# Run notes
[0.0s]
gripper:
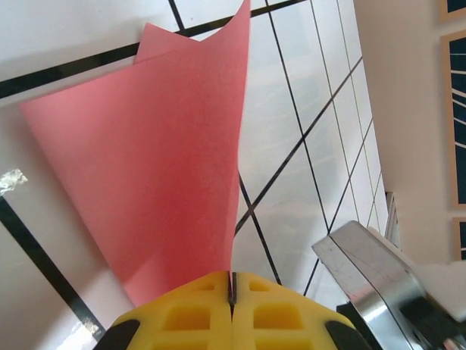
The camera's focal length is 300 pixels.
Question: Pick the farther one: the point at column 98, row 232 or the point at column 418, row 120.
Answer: Comparing the point at column 418, row 120 and the point at column 98, row 232, the more distant object is the point at column 418, row 120.

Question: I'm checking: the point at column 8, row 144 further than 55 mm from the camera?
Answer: Yes

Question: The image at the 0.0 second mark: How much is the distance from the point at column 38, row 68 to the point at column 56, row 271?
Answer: Taking depth into account, the point at column 38, row 68 and the point at column 56, row 271 are 61 mm apart.

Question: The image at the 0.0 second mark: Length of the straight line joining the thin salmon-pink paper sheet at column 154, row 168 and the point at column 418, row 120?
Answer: The distance separating the thin salmon-pink paper sheet at column 154, row 168 and the point at column 418, row 120 is roughly 572 mm.

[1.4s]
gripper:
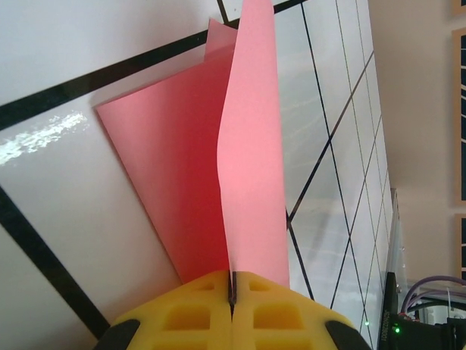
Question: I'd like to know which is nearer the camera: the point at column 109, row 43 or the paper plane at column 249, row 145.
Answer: From the camera's viewpoint, the closer of the point at column 109, row 43 and the paper plane at column 249, row 145 is the point at column 109, row 43.

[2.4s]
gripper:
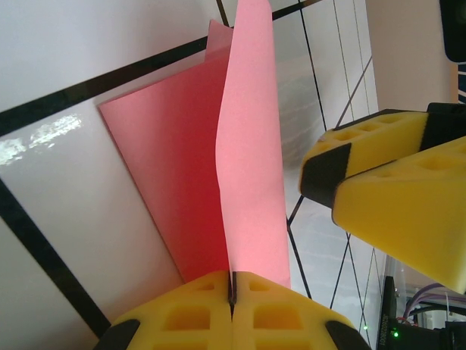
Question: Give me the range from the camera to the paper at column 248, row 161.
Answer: The distance from the camera to the paper at column 248, row 161 is 97 mm.

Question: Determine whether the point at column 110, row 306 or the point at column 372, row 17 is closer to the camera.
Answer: The point at column 110, row 306 and the point at column 372, row 17 differ in depth, and the closer of them is the point at column 110, row 306.

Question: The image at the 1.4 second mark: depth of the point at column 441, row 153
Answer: The camera depth at the point at column 441, row 153 is 556 mm.

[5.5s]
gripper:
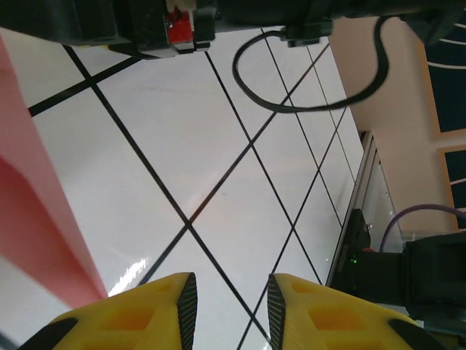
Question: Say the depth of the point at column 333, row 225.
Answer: Relative to the camera, the point at column 333, row 225 sits at a depth of 386 mm.

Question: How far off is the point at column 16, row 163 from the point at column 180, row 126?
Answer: The distance from the point at column 180, row 126 to the point at column 16, row 163 is 98 mm.

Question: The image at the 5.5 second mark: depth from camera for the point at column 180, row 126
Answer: The camera's distance to the point at column 180, row 126 comes out to 198 mm.

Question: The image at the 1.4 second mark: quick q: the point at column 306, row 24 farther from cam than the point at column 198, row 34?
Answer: Yes

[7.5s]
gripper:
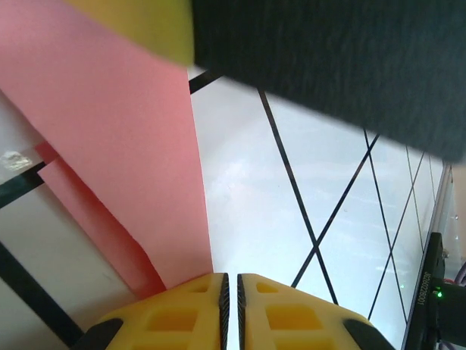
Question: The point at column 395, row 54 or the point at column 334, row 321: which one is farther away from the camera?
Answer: Of the two, the point at column 395, row 54 and the point at column 334, row 321, the farther is the point at column 334, row 321.

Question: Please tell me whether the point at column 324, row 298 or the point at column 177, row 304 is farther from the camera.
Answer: Of the point at column 324, row 298 and the point at column 177, row 304, the more remote from the camera is the point at column 324, row 298.

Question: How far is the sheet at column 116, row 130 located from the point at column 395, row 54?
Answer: The sheet at column 116, row 130 and the point at column 395, row 54 are 62 mm apart.

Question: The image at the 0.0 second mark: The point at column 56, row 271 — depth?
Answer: The camera sees the point at column 56, row 271 at a depth of 88 mm.

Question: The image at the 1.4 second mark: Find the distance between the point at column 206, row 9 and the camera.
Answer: The point at column 206, row 9 has a depth from the camera of 109 mm.

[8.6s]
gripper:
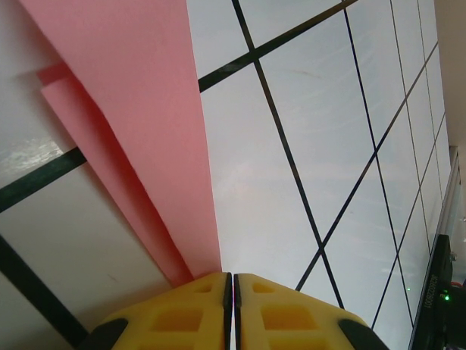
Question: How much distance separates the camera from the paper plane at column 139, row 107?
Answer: The estimated depth of the paper plane at column 139, row 107 from the camera is 77 mm.

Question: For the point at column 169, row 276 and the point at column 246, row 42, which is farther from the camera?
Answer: Of the point at column 169, row 276 and the point at column 246, row 42, the more distant from the viewpoint is the point at column 246, row 42.

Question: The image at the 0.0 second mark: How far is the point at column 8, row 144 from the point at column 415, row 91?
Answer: The segment joining the point at column 8, row 144 and the point at column 415, row 91 has a length of 595 mm.

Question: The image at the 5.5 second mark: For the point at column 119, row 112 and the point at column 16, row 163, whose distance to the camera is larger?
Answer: In terms of distance to the camera, between the point at column 119, row 112 and the point at column 16, row 163 the larger belongs to the point at column 119, row 112.

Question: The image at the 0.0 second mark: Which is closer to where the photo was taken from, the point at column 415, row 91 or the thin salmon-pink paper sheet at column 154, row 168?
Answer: Of the point at column 415, row 91 and the thin salmon-pink paper sheet at column 154, row 168, the shallower in depth is the thin salmon-pink paper sheet at column 154, row 168.

